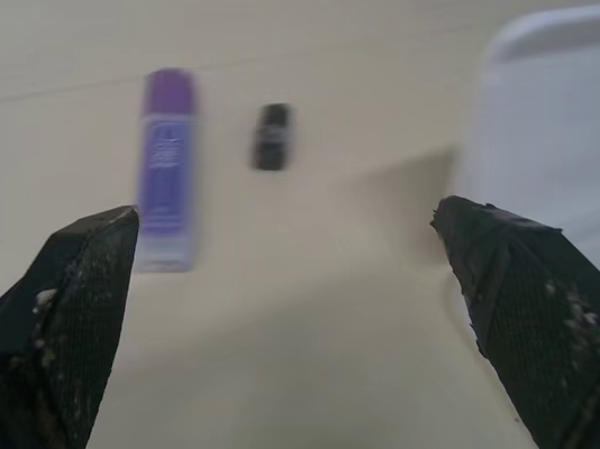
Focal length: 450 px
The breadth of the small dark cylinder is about 1.7 cm.
